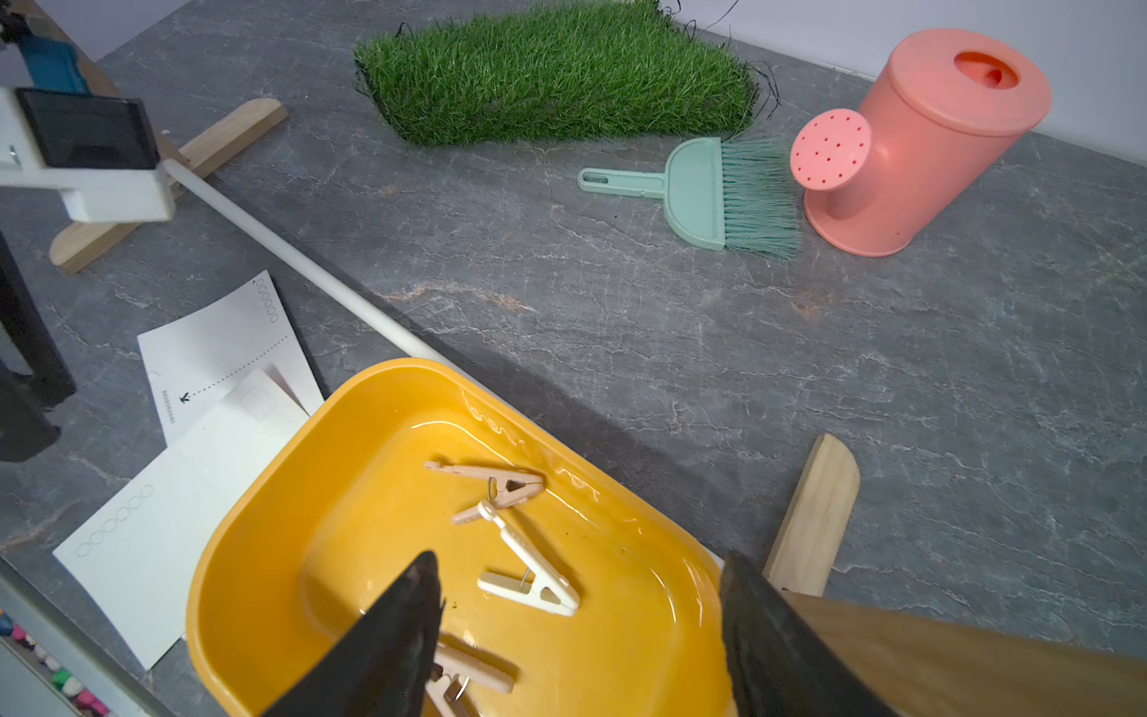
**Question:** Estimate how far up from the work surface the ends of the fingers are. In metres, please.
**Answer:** 0.173

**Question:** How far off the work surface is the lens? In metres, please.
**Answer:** 0.281

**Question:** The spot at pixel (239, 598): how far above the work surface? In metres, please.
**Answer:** 0.048

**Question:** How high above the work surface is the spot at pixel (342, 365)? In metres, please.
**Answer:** 0.000

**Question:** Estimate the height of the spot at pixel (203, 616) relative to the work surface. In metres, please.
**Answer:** 0.066

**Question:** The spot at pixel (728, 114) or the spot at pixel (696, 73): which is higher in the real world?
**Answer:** spot at pixel (696, 73)

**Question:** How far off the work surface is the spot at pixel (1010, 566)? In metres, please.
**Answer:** 0.000

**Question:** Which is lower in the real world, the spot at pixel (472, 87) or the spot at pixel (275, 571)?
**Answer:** spot at pixel (275, 571)

